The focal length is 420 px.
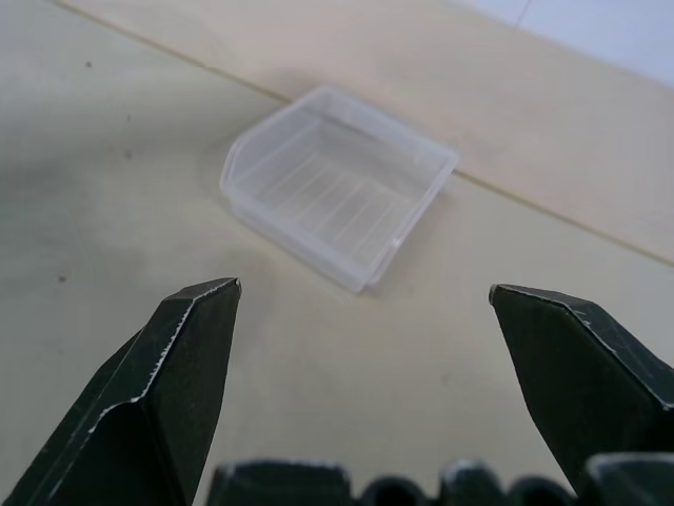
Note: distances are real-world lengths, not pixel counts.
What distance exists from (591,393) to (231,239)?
0.18 m

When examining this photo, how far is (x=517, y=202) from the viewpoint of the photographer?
0.971 ft

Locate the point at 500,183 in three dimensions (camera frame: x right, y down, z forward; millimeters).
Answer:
(122, -48, 299)

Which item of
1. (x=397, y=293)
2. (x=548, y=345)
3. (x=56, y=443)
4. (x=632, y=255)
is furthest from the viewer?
(x=632, y=255)

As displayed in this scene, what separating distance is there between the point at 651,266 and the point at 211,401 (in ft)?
1.06

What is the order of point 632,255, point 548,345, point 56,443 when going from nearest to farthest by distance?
point 56,443 < point 548,345 < point 632,255

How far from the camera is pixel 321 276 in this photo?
0.21 metres

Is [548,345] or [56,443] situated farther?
[548,345]

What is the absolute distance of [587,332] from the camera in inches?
2.74

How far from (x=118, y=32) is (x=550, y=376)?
0.38 metres

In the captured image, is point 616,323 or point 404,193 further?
point 404,193

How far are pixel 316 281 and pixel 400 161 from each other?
123 millimetres

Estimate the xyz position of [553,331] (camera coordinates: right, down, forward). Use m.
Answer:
(0.042, 0.015, 0.078)

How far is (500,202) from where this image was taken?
0.954ft

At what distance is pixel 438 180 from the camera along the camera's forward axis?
0.934ft

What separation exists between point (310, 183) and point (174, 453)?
208 millimetres

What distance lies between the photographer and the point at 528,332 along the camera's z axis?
0.285ft

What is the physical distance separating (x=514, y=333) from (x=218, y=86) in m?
0.29

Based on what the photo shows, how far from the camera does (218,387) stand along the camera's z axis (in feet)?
0.28

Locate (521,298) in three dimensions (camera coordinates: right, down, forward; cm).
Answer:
(4.1, 1.0, 8.9)

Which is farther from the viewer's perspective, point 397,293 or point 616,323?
point 397,293

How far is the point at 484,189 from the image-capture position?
0.973ft

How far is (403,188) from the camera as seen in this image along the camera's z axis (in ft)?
0.90
